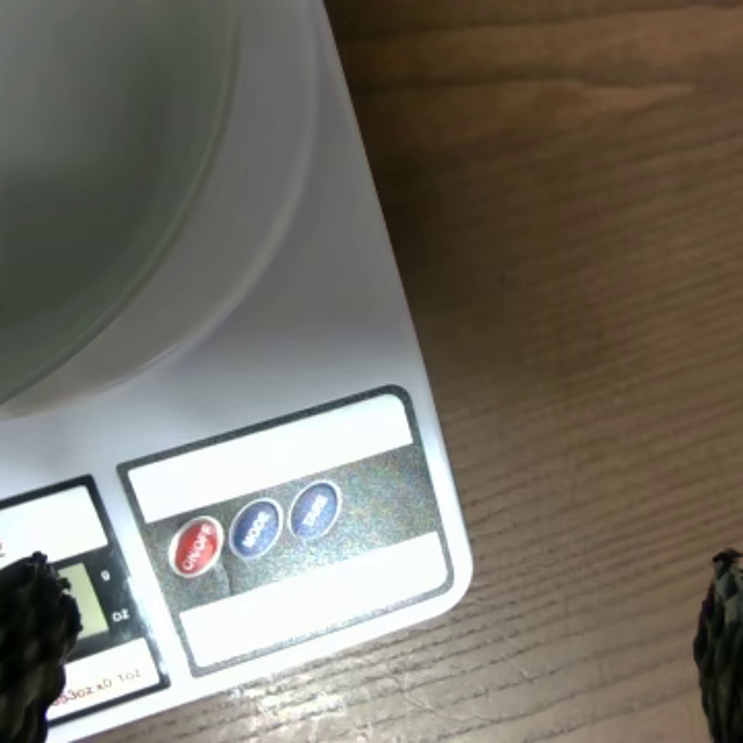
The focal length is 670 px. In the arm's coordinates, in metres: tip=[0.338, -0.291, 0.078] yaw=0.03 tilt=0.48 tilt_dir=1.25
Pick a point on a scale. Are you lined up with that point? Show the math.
Scale: pixel (213, 465)
Spot straight below the gripper: (338, 512)
Error right in the picture ~ -0.029 m
Error up in the picture ~ 0.013 m
Picture right, in the arm's axes = (cos(yaw), sin(yaw)) = (cos(0.03), sin(0.03)) = (1.000, 0.030)
Picture up, in the arm's axes = (-sin(yaw), cos(yaw)) = (-0.030, 1.000)
Move = error right * picture right + error up * picture up = -0.029 * (1.000, 0.030) + 0.013 * (-0.030, 1.000) = (-0.029, 0.012) m
Target = tip + move = (0.338, -0.291) + (-0.029, 0.012) = (0.309, -0.279) m
Distance to move = sqrt((-0.029)**2 + 0.012**2) = 0.031 m
Lined up (within 0.02 m)? 0.031 >= 0.02, so no
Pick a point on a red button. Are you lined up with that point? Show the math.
Red button: pixel (195, 545)
Spot straight below the gripper: (338, 512)
Error right in the picture ~ -0.033 m
Error up in the picture ~ -0.007 m
Picture right, in the arm's axes = (cos(yaw), sin(yaw)) = (cos(0.03), sin(0.03)) = (1.000, 0.030)
Picture up, in the arm's axes = (-sin(yaw), cos(yaw)) = (-0.030, 1.000)
Move = error right * picture right + error up * picture up = -0.033 * (1.000, 0.030) + (-0.007) * (-0.030, 1.000) = (-0.033, -0.008) m
Target = tip + move = (0.338, -0.291) + (-0.033, -0.008) = (0.305, -0.299) m
Distance to move = sqrt((-0.033)**2 + (-0.008)**2) = 0.034 m
Lined up (within 0.02 m)? 0.034 >= 0.02, so no
